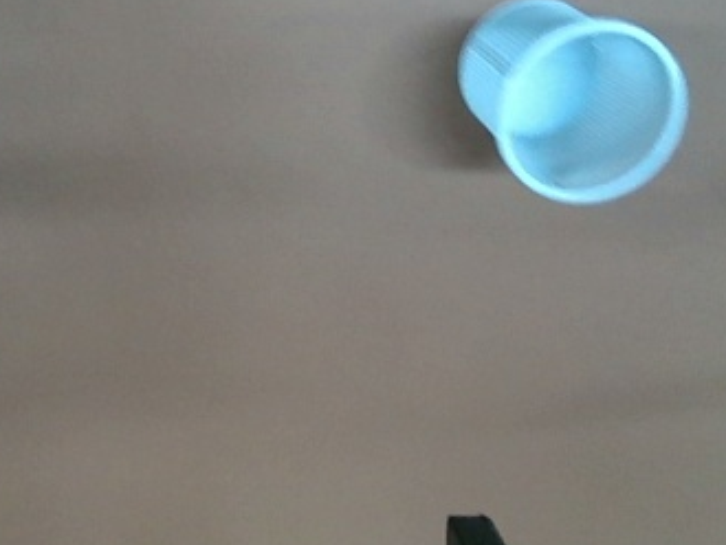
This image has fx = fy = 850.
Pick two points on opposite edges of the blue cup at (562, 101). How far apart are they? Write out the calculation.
Physical size ≈ 11.8 cm
Opposite edges: (460, 67), (679, 141)
Size in pixels = √((679 − 460)² + (141 − 67)²) = 231 px
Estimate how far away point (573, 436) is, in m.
0.588
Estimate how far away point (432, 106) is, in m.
0.505
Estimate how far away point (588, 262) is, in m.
0.541
